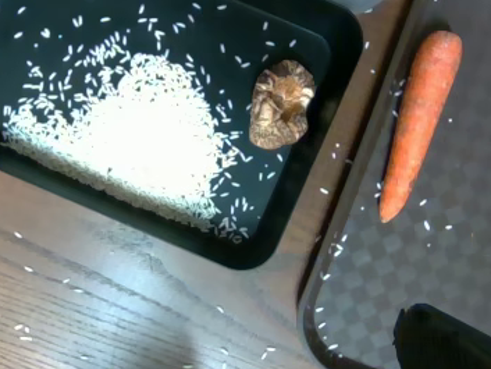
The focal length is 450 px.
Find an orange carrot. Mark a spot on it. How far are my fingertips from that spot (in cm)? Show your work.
Where the fingertips would meet: at (179, 330), depth ≈ 9.5 cm
Orange carrot: at (438, 56), depth ≈ 30.1 cm
Ahead = object depth - fingertip depth = 30.1 - 9.5 = 20.6 cm
Right of the fingertips ≈ 17.2 cm
Down from the fingertips ≈ -11.0 cm
Distance = √(ahead² + right² + down²) = √(20.6² + 17.2² + (-11.0)²) = 29.0 cm
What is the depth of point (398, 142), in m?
0.32
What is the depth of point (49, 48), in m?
0.34
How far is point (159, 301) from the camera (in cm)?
34.4
